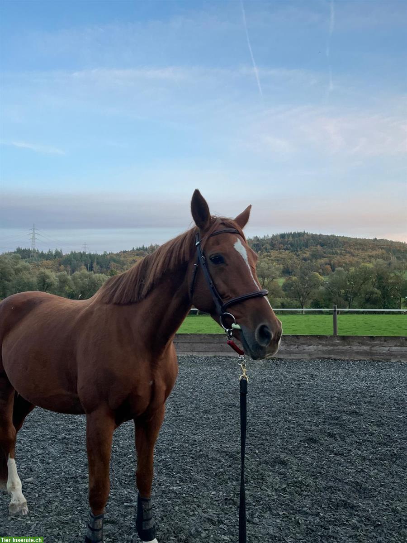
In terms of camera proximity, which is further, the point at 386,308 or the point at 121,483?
the point at 386,308

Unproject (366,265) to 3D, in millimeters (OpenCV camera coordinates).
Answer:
(7421, -277, 15742)

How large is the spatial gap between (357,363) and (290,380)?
7.27ft

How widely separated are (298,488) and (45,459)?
2.77 m

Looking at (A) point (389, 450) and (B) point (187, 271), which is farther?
(A) point (389, 450)

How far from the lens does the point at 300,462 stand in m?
3.78

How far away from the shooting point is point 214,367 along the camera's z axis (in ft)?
27.3

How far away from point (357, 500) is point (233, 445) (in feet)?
5.01

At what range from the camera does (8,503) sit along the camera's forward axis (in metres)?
3.12

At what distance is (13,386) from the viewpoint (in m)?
2.79

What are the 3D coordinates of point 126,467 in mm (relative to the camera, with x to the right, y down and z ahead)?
(-817, 2090, 3697)

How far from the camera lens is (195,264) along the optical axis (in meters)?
2.03

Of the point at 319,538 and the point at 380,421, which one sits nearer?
the point at 319,538

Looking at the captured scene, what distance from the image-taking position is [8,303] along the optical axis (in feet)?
10.6

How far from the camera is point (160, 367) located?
7.35ft

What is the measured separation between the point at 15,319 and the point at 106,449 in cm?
162

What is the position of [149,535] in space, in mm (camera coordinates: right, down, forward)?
(-385, 1859, 2447)

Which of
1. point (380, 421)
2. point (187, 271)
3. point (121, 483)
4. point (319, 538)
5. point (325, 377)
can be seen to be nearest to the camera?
point (187, 271)

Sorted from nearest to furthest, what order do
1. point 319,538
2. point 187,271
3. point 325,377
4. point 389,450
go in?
point 187,271
point 319,538
point 389,450
point 325,377

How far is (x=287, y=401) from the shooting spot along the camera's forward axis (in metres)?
5.89

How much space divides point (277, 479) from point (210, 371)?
463 cm

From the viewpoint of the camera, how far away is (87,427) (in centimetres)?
206

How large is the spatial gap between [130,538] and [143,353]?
5.20ft
